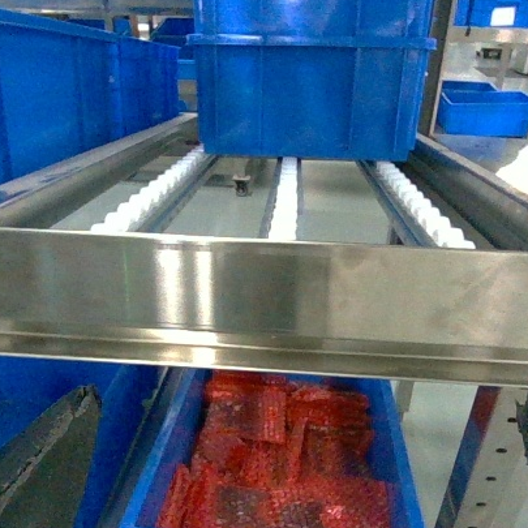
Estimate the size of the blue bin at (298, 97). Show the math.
True size ≈ 32.7 cm
Edge pixels: (199, 97), (421, 99)
Size in the image = √((421 − 199)² + (99 − 97)²) = 222 px
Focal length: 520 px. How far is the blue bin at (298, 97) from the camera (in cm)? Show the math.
Depth = focal length × true size ÷ size in the image = 520 × 32.7 ÷ 222 = 76.6 cm
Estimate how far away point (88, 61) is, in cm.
71.5
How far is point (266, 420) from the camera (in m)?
0.886
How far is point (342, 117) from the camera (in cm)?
77.4
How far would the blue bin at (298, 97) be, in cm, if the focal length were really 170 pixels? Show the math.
Depth = focal length × true size ÷ size in the image = 170 × 32.7 ÷ 222 = 25.0 cm
